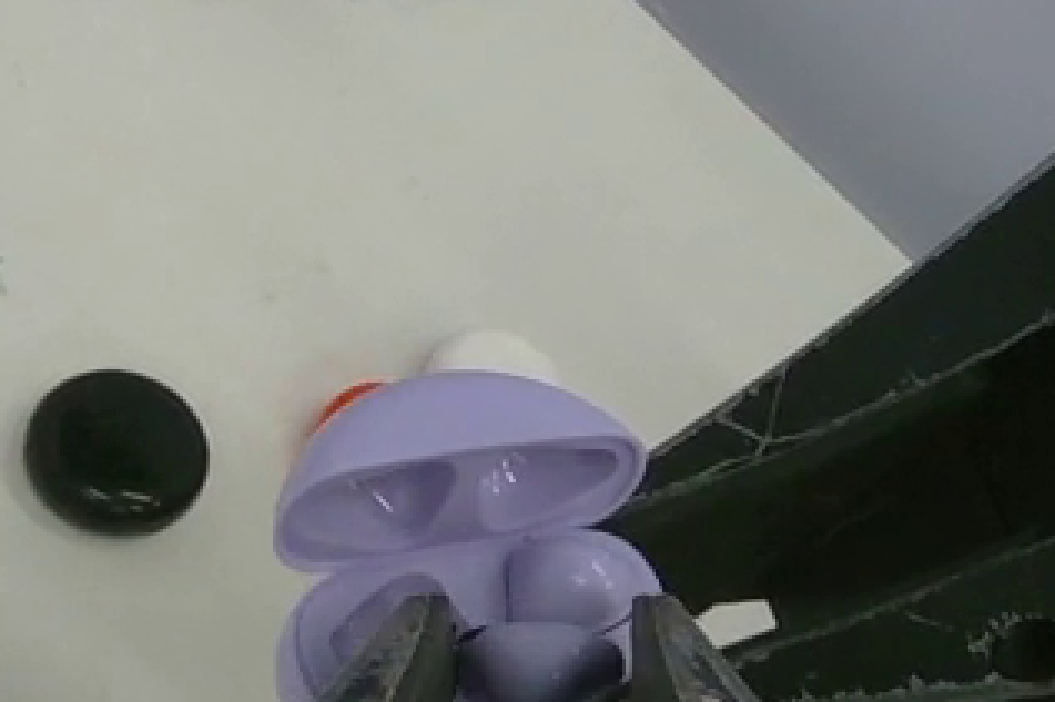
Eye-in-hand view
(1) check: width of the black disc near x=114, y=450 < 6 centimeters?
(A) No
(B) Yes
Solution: B
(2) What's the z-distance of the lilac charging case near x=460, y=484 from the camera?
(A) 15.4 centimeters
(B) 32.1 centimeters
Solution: A
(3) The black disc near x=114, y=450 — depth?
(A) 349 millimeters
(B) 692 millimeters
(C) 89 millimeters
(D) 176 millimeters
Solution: A
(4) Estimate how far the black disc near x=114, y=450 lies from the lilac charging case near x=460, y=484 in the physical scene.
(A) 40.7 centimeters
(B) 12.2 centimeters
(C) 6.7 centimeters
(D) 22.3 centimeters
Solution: D
